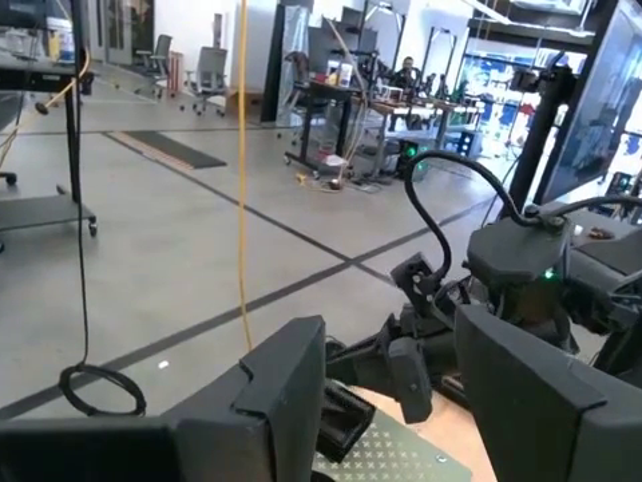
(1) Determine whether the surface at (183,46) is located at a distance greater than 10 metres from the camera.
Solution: no
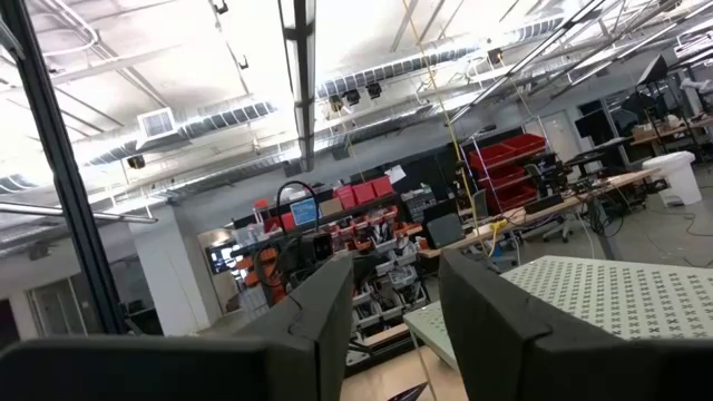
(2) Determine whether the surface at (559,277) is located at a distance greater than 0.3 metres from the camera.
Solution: yes
